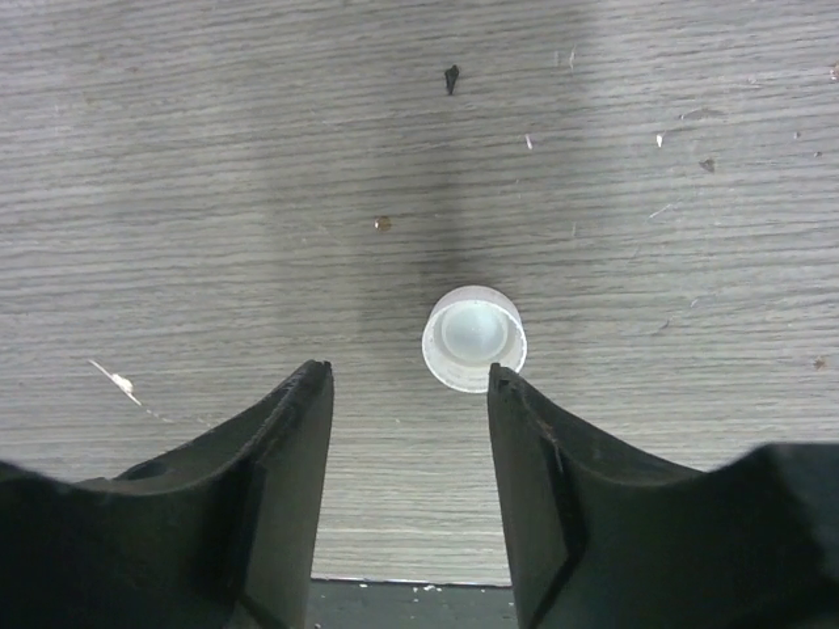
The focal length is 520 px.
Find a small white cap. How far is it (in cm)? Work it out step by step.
Position in the image: (473, 333)
Edge pixels: (427, 366), (517, 311)
Apparent size = √((517 - 427)² + (366 - 311)²) = 105 px
Physical size ≈ 3.3 cm
Distance = focal length · physical size / apparent size = 520 · 3.3 / 105 = 16.3 cm
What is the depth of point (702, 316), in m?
0.156
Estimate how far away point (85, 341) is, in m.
0.186
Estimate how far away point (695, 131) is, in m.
0.136
